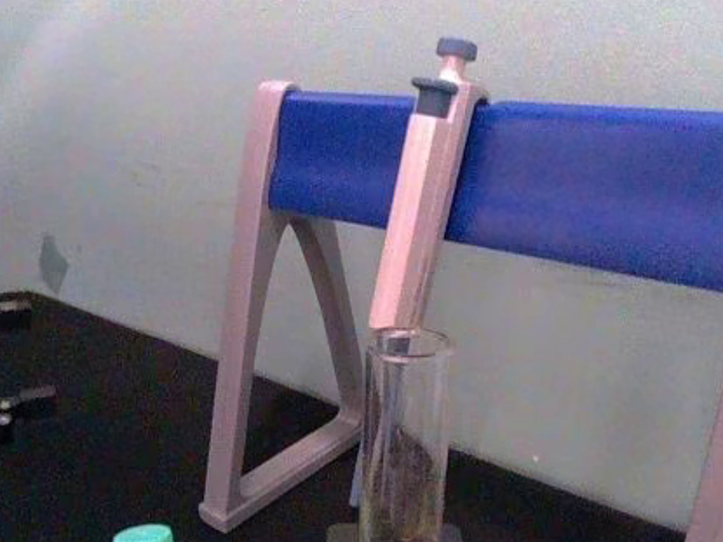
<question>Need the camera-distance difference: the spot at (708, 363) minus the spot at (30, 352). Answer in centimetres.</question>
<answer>approximately -30 centimetres</answer>
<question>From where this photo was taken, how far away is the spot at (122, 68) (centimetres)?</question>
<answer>approximately 66 centimetres</answer>
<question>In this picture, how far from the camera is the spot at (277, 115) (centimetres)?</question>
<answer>approximately 40 centimetres</answer>
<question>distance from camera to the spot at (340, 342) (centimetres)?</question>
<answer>approximately 51 centimetres</answer>
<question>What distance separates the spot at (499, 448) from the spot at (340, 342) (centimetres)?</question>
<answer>approximately 14 centimetres</answer>
